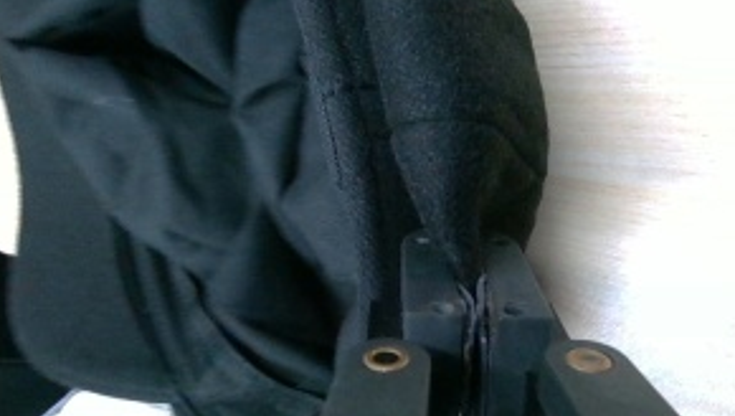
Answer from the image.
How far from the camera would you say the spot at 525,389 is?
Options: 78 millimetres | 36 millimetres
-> 78 millimetres
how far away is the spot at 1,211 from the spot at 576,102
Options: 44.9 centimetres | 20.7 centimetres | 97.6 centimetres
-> 44.9 centimetres
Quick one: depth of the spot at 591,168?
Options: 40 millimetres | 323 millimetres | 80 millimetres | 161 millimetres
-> 161 millimetres
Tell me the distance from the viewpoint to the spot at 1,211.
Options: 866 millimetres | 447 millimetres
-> 447 millimetres
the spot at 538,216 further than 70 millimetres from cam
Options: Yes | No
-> Yes
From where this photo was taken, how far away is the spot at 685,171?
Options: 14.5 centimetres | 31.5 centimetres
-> 14.5 centimetres
